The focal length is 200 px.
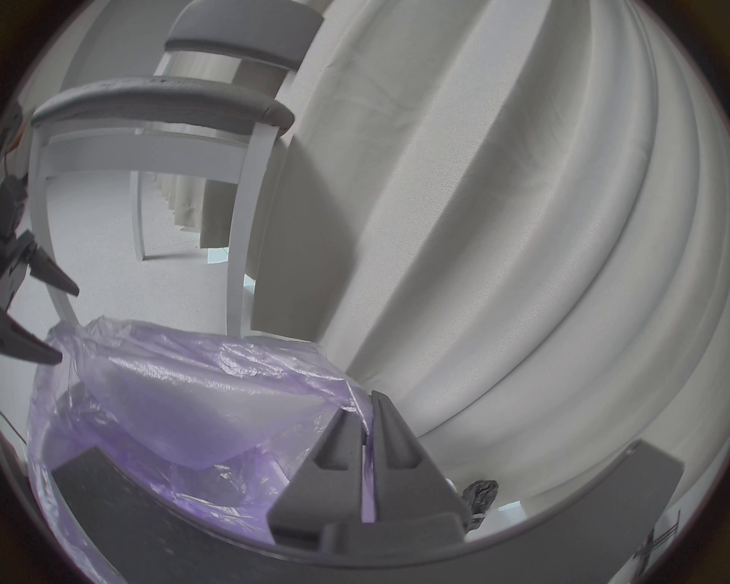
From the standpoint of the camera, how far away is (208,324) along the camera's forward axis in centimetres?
39.4

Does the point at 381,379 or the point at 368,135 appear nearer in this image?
the point at 368,135

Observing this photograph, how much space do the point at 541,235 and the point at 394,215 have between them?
0.186 m

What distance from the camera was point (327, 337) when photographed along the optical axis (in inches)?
14.91

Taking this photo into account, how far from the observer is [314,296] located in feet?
1.286

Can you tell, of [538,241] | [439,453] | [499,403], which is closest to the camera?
[538,241]

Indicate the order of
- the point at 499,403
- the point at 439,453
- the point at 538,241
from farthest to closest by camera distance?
the point at 439,453, the point at 499,403, the point at 538,241

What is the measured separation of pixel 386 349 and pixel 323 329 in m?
0.154

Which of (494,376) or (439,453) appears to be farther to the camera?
(439,453)

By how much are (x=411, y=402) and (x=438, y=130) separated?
389 mm

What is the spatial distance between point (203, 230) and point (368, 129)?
1.996ft

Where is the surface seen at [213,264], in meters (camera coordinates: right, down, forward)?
(-0.512, -0.097, 0.560)

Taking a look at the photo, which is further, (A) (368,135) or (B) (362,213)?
(B) (362,213)

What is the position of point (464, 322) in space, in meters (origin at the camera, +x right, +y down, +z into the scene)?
(0.138, 0.041, 0.255)

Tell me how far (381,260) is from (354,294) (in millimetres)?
79

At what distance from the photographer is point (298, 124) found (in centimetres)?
21.6

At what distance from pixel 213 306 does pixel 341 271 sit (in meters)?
0.375

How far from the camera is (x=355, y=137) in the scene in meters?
0.237

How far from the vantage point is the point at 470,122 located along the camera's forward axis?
154 millimetres

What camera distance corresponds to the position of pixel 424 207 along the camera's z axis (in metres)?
0.207

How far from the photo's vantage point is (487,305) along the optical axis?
0.751ft

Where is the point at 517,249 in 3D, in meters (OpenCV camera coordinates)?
(0.189, -0.053, 0.204)

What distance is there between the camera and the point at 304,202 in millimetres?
283
